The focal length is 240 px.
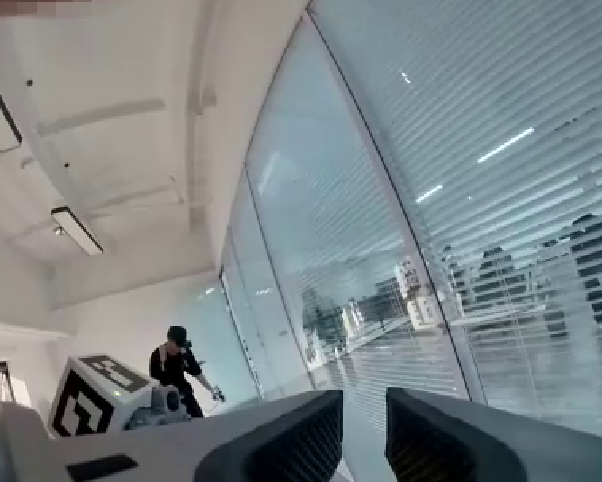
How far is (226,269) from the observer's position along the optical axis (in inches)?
142.39

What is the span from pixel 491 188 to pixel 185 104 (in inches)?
111.13

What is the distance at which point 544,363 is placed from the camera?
0.951 ft

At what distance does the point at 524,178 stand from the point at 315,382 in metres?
1.502

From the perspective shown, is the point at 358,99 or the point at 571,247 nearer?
the point at 571,247

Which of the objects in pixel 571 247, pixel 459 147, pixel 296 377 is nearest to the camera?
pixel 571 247

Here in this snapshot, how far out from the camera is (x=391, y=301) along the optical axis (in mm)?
694

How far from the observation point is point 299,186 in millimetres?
1141

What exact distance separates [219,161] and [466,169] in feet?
8.934

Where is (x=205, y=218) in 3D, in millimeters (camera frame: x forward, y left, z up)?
(4995, 1948, 467)

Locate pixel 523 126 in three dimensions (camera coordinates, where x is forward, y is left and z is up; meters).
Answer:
(0.313, -0.398, 0.237)

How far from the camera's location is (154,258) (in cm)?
454.7

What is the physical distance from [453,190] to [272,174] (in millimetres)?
1112

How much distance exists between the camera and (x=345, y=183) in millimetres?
830

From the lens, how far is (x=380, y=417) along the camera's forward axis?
0.809 meters

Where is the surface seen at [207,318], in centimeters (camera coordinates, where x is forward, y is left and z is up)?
(437.1, 178.5, -139.6)

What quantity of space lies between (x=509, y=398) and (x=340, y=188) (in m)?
0.829

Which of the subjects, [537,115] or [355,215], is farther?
[355,215]

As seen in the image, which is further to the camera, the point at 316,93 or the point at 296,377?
the point at 296,377

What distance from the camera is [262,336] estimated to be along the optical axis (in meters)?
2.354

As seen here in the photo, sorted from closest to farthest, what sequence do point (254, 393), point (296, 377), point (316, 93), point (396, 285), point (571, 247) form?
1. point (571, 247)
2. point (396, 285)
3. point (316, 93)
4. point (296, 377)
5. point (254, 393)

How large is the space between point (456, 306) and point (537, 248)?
24.1cm

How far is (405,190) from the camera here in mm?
602
